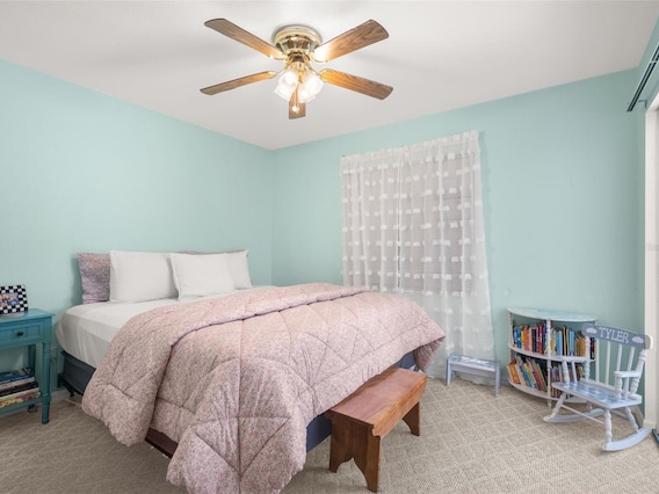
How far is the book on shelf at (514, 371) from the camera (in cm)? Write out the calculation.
Opposite edges: (512, 362), (515, 383)
Real size ≈ 17.7 cm
Apparent size = √((515 - 512)² + (383 - 362)²) = 21 px
Focal length ≈ 340 px
Distance from the camera = focal length · real size / apparent size = 340 · 17.7 / 21 = 286.6 cm
